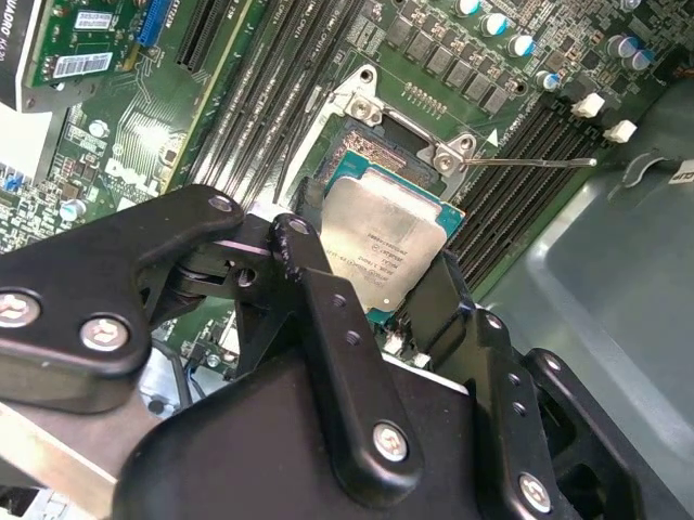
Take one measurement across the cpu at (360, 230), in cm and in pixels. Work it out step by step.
Actual size ~ 4.2 cm
Endpoints: (322, 207), (425, 271)
Size in pixels = sqrt((425 - 322)**2 + (271 - 207)**2) = 121 px
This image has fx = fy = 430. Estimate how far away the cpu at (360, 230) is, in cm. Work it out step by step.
Distance = focal length * actual size / size in pixels = 430 * 4.2 / 121 = 14.9 cm
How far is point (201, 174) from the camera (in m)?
0.206
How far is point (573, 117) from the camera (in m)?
0.190
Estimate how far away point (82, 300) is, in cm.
6.2
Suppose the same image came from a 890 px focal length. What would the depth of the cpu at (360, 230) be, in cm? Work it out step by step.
Distance = focal length * actual size / size in pixels = 890 * 4.2 / 121 = 30.9 cm
